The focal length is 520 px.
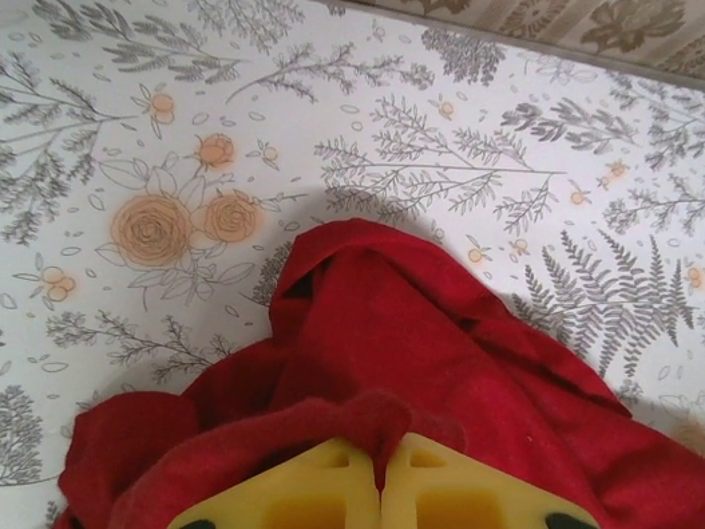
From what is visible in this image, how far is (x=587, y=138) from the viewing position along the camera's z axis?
35.6 centimetres

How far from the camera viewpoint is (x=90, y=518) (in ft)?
0.74

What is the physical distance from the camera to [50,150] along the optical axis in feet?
0.89

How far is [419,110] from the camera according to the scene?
32.7 centimetres

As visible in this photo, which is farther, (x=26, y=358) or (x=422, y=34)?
(x=422, y=34)

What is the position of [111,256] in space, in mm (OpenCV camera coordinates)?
(-124, -4, 271)

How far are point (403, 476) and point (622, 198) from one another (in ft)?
1.12

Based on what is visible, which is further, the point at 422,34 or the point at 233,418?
the point at 422,34

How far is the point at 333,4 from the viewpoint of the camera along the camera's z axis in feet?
1.07

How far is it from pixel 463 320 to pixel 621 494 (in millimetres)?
130

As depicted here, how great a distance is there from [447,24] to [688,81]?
207 millimetres

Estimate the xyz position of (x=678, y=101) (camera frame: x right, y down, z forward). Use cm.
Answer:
(24.7, -12.3, 38.2)

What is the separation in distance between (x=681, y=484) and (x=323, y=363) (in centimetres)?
22.2

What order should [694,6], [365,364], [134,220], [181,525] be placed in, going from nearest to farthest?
[181,525] → [365,364] → [134,220] → [694,6]

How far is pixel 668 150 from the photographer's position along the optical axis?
0.37 meters

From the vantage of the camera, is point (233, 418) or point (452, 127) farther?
point (452, 127)

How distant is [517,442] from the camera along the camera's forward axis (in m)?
0.27

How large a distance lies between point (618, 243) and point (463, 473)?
32.4 centimetres

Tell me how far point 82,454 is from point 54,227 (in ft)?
0.37

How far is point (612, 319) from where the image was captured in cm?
33.7

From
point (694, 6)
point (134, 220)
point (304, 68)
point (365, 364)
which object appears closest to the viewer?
point (365, 364)

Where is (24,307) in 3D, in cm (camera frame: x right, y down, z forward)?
(-16.0, 2.1, 25.8)

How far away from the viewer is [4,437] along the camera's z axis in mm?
248
